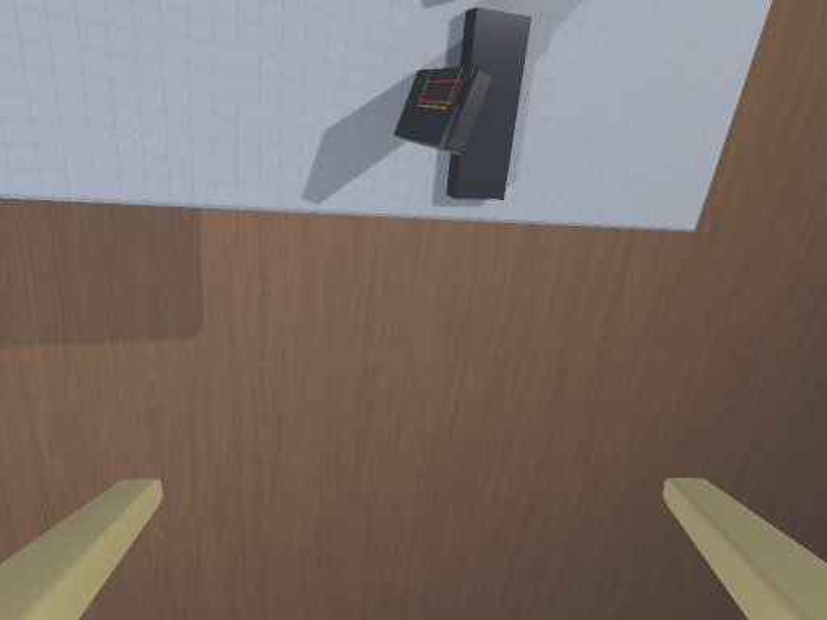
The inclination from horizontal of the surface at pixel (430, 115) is 90 degrees.
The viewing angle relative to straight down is 32 degrees.
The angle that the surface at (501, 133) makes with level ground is 0 degrees.
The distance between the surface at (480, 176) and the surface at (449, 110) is 6 cm.
